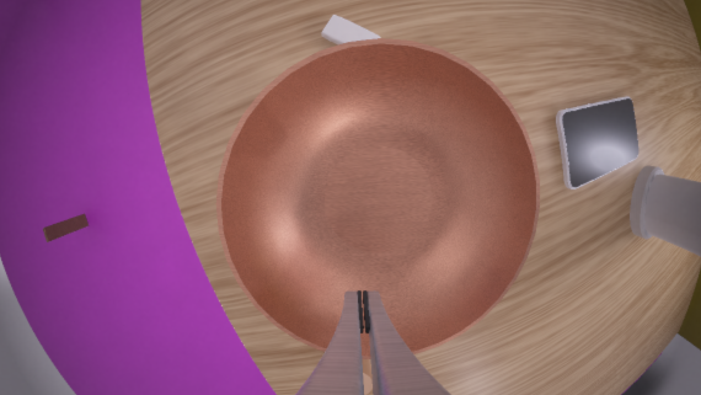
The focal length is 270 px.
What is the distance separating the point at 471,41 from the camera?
16.3cm

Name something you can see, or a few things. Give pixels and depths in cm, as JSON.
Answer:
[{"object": "plug", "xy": [346, 31], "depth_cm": 15.4}, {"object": "bowl", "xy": [379, 192], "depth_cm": 17.9}, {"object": "phone", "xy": [597, 139], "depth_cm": 17.1}]

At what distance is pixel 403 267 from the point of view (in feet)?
0.61

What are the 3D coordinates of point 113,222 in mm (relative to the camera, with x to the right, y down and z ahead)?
(-1340, 147, 1107)

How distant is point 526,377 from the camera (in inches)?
9.09

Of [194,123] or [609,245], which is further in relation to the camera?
[609,245]

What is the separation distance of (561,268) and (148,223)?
1547 mm

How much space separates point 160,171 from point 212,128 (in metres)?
1.21

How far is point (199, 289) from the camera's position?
1.18 meters

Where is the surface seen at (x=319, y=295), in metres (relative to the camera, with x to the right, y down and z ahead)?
(-0.020, 0.065, 0.169)

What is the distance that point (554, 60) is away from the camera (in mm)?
165

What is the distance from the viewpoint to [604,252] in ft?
0.66

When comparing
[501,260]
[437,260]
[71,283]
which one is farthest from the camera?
[71,283]

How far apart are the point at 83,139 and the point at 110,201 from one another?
44.7cm

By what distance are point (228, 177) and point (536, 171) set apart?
168 millimetres

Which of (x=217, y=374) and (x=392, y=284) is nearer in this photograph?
(x=392, y=284)

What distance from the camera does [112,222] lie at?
1.11 m

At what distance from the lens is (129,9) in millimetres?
880
